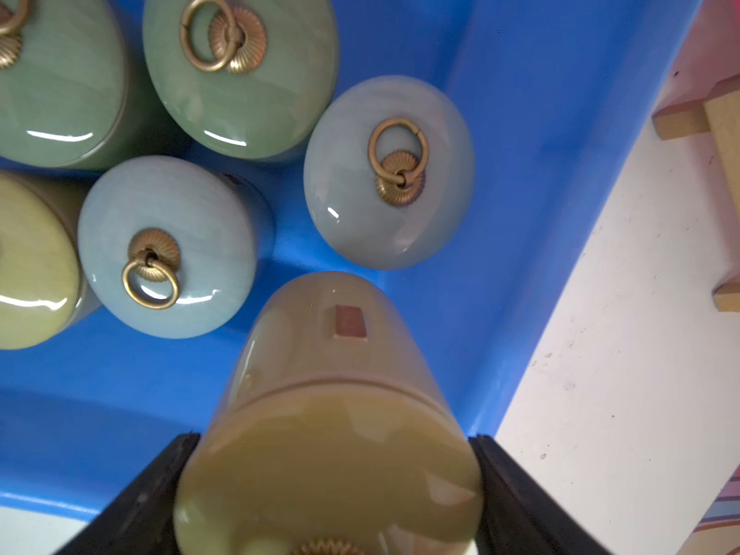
Input: Along the viewing direction, how far away is the spot at pixel 631,311? [centimeters] Reply in plain English.
Output: Close to 29.2 centimeters.
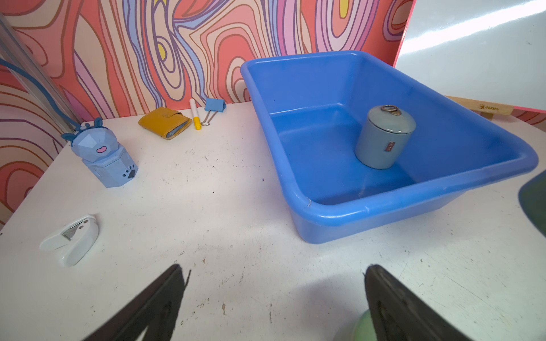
Input: Along the viewing direction, how far away is the spot at pixel 436,115? [centimeters] Reply in plain English.
Output: Close to 31.9 centimeters.
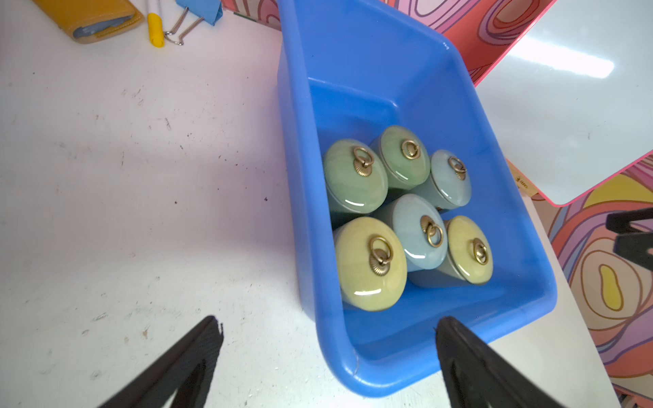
Input: Along the viewing direction, how far away is the spot at pixel 264,196? [centimeters] Reply in plain English.
Output: Close to 27.8 centimeters.
